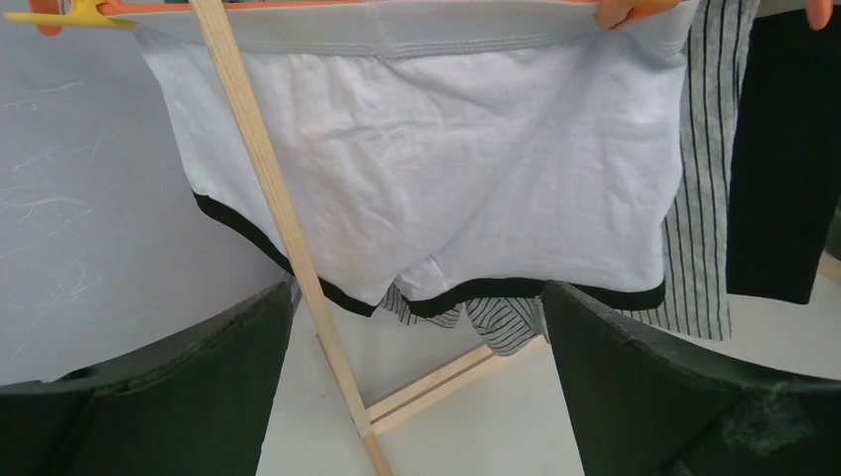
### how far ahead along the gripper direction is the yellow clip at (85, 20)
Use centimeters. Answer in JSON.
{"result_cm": 16.8}

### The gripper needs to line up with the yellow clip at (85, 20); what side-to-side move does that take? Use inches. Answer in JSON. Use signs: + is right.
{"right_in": -7.5}

